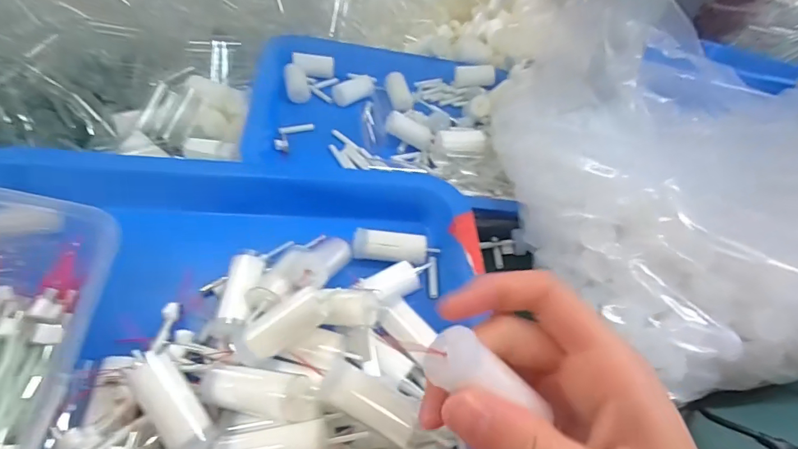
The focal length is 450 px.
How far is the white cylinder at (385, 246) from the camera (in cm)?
30.4
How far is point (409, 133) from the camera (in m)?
0.398
